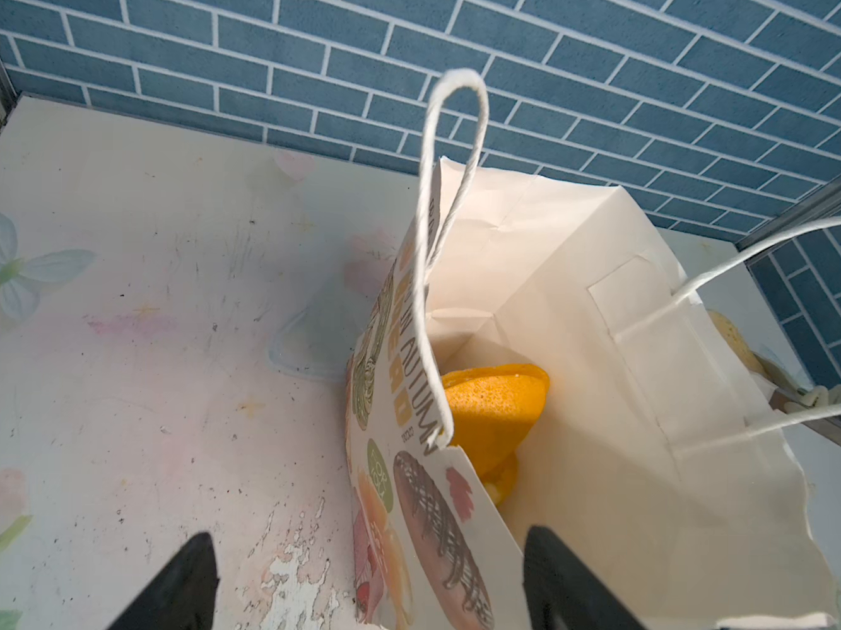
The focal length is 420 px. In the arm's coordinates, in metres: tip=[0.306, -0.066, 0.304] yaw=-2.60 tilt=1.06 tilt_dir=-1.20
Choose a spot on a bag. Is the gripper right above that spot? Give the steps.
Bag: pixel (542, 281)
Going straight down, the gripper lands at: (253, 584)
Error right in the picture ~ 0.151 m
Error up in the picture ~ 0.156 m
Picture right, in the arm's axes = (cos(yaw), sin(yaw)) = (cos(-2.60), sin(-2.60)) = (-0.857, -0.516)
Picture up, in the arm's axes = (-sin(yaw), cos(yaw)) = (0.516, -0.857)
Move = error right * picture right + error up * picture up = 0.151 * (-0.857, -0.516) + 0.156 * (0.516, -0.857) = (-0.049, -0.212) m
Target = tip + move = (0.306, -0.066) + (-0.049, -0.212) = (0.257, -0.278) m
Distance to move = sqrt((-0.049)**2 + (-0.212)**2) = 0.218 m
Lined up (within 0.02 m)? 0.218 >= 0.02, so no
